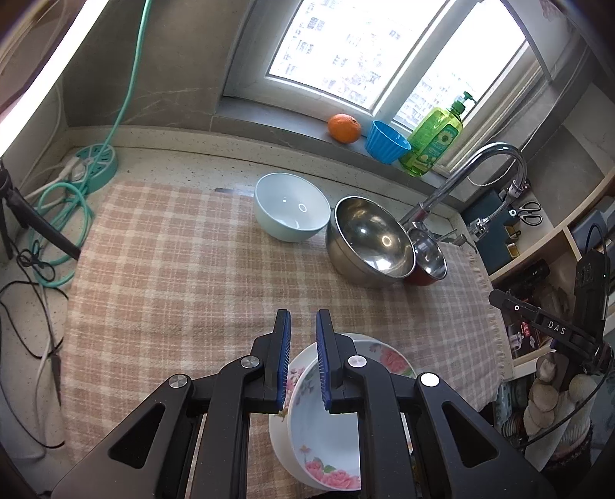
Along the camera's viewing axis, the large steel bowl near (369,242) is 36.7 cm out.
How much farther the pale blue bowl near (290,211) is than the checked cloth near (173,269) from the camera: 9.8 cm.
Looking through the camera, pixel (427,255) is about 42.3 cm away.
The estimated depth of pixel (314,175) from the camera is 51.8 cm.
